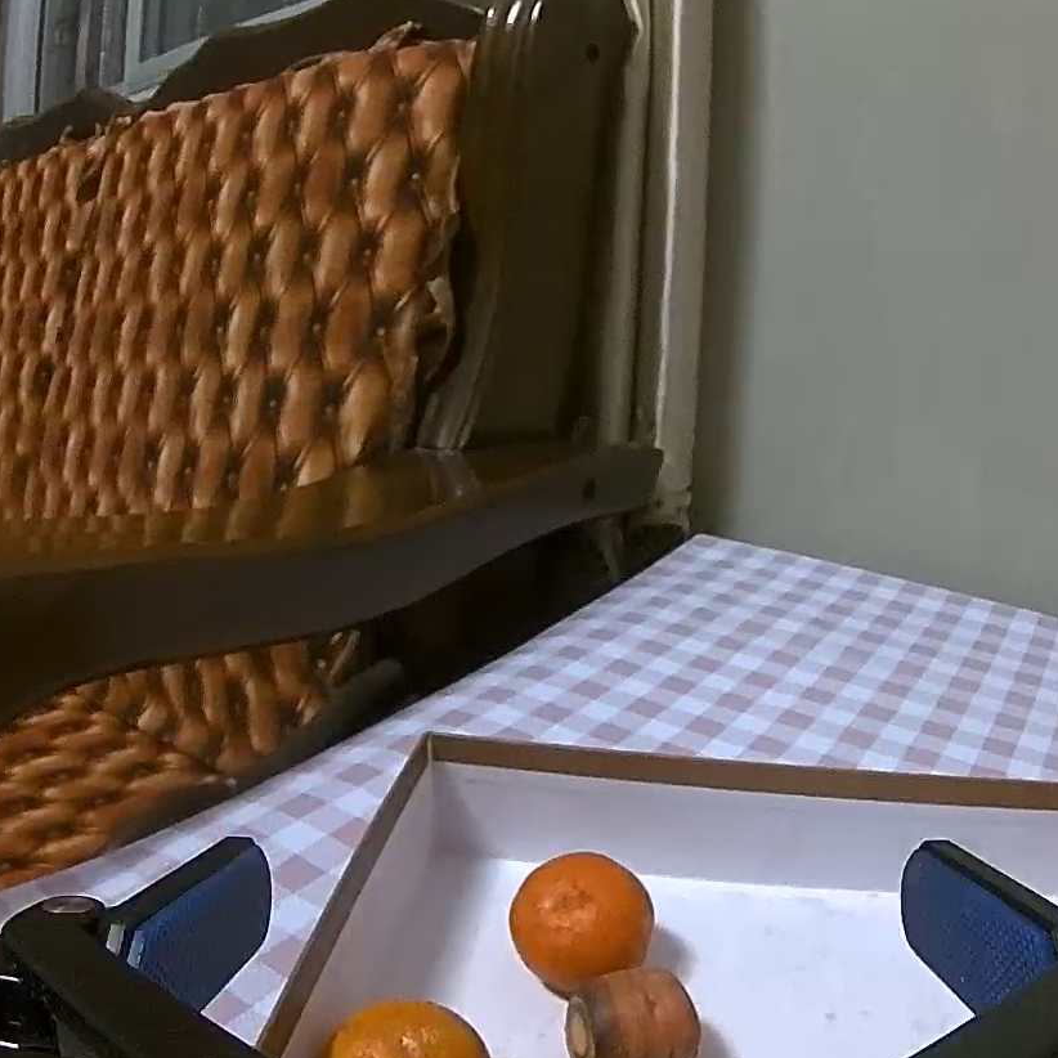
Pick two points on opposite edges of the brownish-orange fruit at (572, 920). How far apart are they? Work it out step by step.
Actual size ≈ 3.7 cm
Opposite edges: (515, 945), (645, 890)
Size in the image = √((645 − 515)² + (945 − 890)²) = 141 px
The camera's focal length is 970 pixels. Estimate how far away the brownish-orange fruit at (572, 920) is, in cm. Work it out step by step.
Distance = focal length × actual size / size in the image = 970 × 3.7 / 141 = 25.5 cm
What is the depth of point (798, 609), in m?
0.54
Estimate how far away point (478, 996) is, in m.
0.25
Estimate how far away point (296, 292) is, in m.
0.59
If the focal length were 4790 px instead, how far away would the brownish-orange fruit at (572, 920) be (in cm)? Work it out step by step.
Distance = focal length × actual size / size in the image = 4790 × 3.7 / 141 = 125.7 cm
